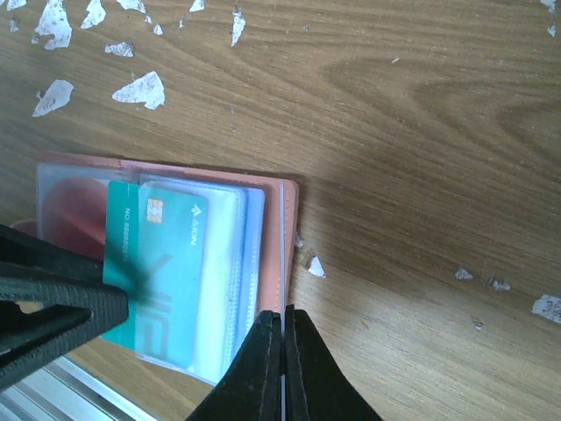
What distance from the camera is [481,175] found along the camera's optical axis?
124mm

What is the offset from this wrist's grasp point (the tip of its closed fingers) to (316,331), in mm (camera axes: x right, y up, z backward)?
(7, 6, 20)

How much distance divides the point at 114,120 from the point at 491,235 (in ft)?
0.609

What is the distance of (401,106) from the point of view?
131 mm

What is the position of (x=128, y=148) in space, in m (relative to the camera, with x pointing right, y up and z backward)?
(-0.081, 0.034, -0.181)

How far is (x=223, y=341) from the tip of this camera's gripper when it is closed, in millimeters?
76

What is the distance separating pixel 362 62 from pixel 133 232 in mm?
129

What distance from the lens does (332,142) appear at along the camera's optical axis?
0.466ft

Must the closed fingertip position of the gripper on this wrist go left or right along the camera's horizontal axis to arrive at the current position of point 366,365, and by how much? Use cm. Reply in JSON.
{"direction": "right", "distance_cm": 3.6}

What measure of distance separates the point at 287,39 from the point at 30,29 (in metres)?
0.162

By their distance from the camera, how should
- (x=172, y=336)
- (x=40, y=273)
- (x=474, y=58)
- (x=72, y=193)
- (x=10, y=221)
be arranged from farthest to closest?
(x=10, y=221), (x=72, y=193), (x=172, y=336), (x=40, y=273), (x=474, y=58)

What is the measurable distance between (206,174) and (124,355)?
0.120m

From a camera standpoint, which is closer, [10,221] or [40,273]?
[40,273]

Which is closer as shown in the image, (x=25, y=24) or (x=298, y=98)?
(x=298, y=98)

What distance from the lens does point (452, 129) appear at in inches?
4.95

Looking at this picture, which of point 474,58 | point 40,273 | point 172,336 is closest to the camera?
point 474,58

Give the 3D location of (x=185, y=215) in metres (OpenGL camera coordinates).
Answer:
(-0.044, -0.002, -0.155)

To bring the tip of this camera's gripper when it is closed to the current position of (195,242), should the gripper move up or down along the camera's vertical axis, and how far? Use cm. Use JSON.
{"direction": "up", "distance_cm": 1.9}

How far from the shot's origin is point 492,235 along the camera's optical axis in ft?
0.409

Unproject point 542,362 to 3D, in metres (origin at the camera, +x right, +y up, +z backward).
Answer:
(0.094, -0.054, -0.123)

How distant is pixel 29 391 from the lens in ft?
0.769

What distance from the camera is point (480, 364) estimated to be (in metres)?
0.130

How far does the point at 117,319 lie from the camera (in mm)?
161

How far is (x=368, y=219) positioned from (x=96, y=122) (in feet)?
0.507

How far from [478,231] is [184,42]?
15.3 centimetres

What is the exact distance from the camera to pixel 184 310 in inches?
6.44

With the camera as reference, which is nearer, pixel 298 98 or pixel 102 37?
pixel 298 98
